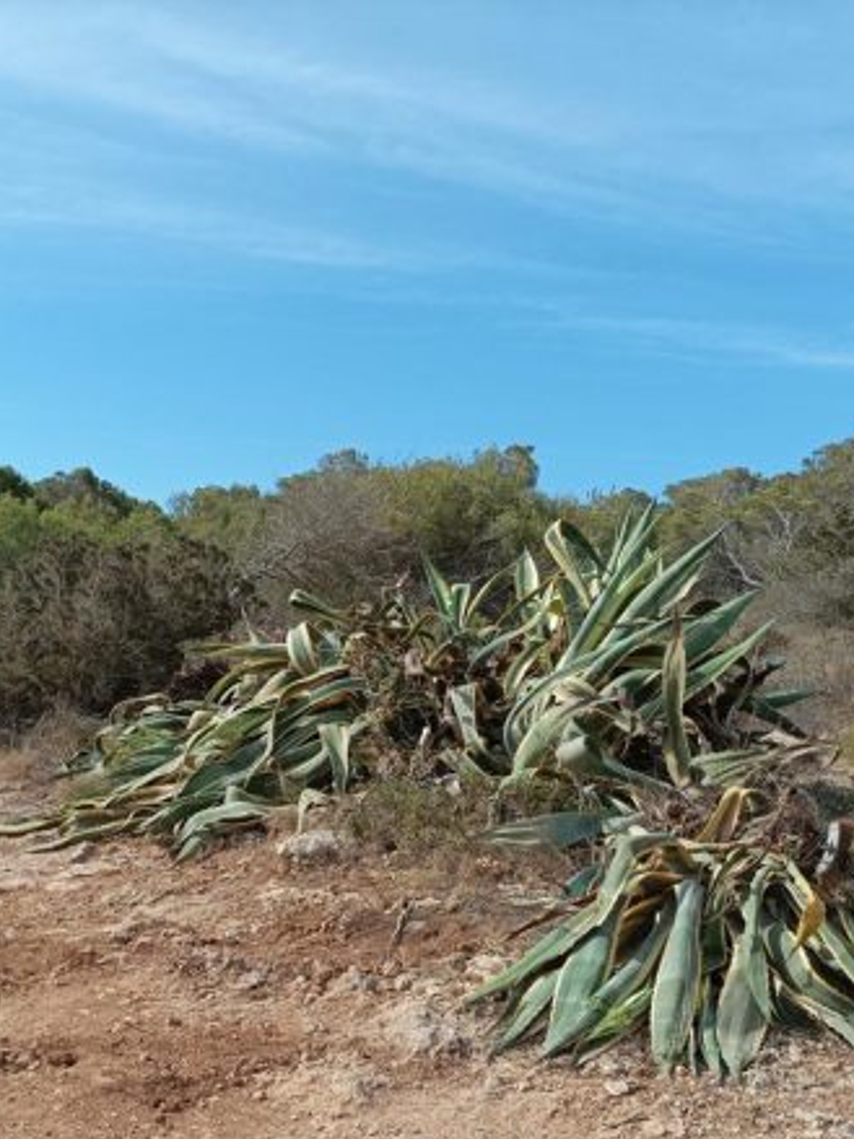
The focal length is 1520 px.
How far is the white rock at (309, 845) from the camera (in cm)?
708.2
